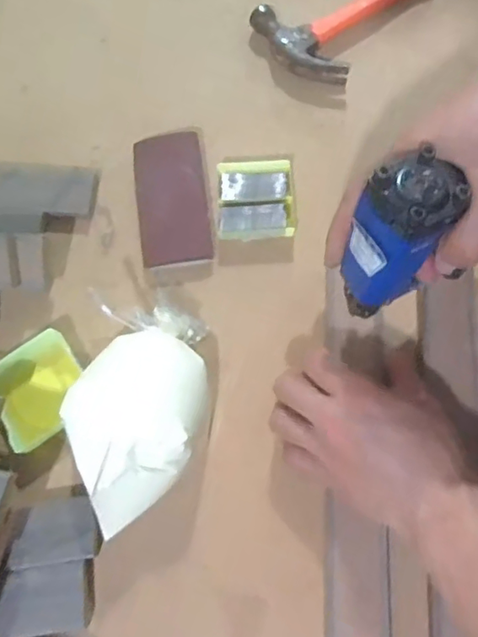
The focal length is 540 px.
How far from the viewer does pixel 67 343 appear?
1.399ft

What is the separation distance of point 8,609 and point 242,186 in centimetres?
34.0

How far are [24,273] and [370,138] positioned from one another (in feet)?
1.011

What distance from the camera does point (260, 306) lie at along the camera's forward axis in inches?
17.27

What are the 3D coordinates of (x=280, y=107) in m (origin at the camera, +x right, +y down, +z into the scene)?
(0.037, -0.191, 0.472)

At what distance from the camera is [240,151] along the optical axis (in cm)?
46.4

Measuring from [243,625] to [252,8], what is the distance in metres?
0.520

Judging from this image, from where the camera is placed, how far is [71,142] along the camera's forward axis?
1.560 feet

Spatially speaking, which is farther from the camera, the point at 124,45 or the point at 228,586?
the point at 124,45

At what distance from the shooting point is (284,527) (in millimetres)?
390

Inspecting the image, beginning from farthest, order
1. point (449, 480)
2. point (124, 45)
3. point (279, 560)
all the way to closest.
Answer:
point (124, 45) → point (279, 560) → point (449, 480)

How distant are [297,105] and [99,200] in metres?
0.194

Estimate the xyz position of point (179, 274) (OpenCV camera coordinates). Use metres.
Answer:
(-0.048, -0.037, 0.440)

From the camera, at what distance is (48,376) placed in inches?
16.90

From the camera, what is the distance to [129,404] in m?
0.374

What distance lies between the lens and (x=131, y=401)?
37.5cm

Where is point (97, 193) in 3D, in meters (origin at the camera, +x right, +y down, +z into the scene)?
(-0.120, -0.109, 0.463)

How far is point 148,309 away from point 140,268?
0.036 metres

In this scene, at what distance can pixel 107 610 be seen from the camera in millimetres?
391

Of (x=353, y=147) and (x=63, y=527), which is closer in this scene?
(x=63, y=527)

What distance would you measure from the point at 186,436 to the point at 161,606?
12.1 cm

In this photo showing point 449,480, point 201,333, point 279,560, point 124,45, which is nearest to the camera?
point 449,480

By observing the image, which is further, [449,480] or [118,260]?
[118,260]
